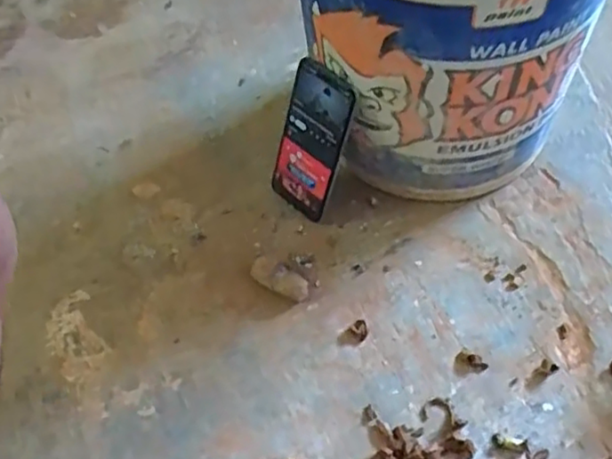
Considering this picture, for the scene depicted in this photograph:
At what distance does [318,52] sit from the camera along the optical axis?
2.010 feet

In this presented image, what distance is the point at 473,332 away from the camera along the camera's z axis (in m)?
0.627

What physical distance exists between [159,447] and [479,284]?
335mm

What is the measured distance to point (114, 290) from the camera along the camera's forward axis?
670 mm

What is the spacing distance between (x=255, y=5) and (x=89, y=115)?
0.861 ft

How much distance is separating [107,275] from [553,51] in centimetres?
46.7

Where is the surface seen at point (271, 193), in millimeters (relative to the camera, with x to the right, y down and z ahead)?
(-36, -38, 709)

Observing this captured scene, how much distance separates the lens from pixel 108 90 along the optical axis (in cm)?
80.1

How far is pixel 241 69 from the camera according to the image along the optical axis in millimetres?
805

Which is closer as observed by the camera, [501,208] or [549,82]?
[549,82]

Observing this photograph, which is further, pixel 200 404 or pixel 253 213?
pixel 253 213

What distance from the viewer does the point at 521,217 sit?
27.21 inches

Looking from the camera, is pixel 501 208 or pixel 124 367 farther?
pixel 501 208

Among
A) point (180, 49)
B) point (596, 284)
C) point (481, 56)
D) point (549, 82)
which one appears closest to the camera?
point (481, 56)

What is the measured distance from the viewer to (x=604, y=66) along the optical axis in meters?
0.776

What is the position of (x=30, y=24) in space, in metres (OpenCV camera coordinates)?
(-0.363, -0.270, 0.886)

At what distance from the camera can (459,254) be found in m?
0.669

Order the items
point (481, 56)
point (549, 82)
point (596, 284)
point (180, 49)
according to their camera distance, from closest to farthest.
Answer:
point (481, 56) → point (549, 82) → point (596, 284) → point (180, 49)

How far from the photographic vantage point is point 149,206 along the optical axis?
2.381ft

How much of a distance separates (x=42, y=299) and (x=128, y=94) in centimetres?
27.0

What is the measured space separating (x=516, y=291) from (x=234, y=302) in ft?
0.906

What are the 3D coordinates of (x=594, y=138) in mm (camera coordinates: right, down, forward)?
(319, -101, 731)

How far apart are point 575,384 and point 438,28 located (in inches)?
13.31
